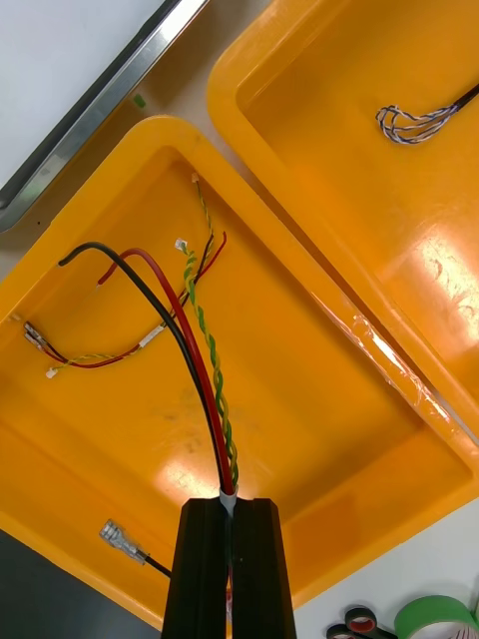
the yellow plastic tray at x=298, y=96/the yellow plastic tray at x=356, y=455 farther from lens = yellow plastic tray at x=356, y=455
